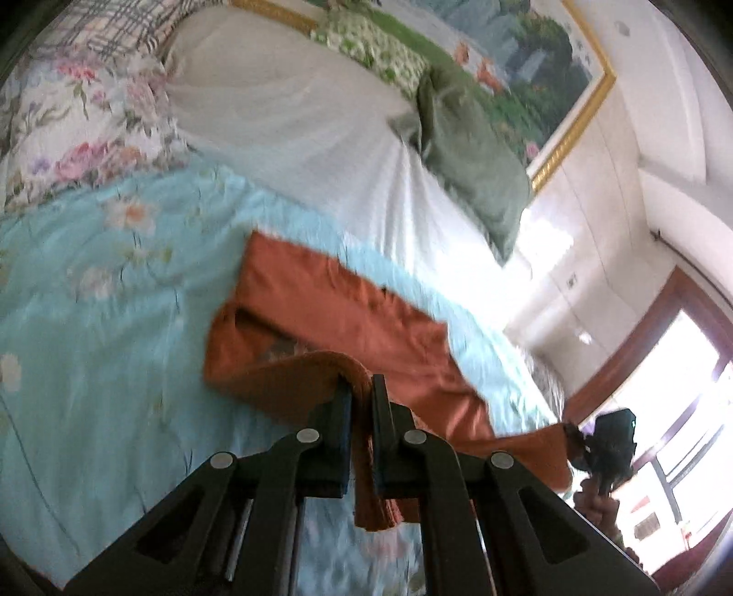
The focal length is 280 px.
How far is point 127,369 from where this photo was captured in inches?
7.11

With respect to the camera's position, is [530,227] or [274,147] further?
[530,227]

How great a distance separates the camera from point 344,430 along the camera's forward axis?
0.085 m

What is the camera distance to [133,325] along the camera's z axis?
0.693 feet

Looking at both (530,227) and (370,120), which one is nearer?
(370,120)

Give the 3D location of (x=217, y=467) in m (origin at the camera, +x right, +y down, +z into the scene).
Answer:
(-0.040, 0.044, 0.063)

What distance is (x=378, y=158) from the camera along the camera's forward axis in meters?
0.598

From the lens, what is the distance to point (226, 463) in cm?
6.5

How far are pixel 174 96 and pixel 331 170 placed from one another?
42.7 centimetres

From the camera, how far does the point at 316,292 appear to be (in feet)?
1.486

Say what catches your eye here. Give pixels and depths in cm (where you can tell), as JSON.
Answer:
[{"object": "green cushion", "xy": [472, 179], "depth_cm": 70.1}, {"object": "light blue floral bedspread", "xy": [92, 294]}, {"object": "rust-orange knitted sweater", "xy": [339, 317], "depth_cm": 43.7}, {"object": "white pillow", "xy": [284, 106], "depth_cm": 47.1}]

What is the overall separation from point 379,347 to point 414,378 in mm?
78

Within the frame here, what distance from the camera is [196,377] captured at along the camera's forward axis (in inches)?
9.06

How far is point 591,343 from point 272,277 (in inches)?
87.73

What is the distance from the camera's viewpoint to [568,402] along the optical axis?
5.339 feet

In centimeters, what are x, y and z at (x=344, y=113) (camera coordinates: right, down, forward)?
(-3.5, -42.2, 51.2)

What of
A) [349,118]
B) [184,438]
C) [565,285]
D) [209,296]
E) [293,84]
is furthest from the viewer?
[565,285]

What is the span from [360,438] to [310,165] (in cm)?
61.2
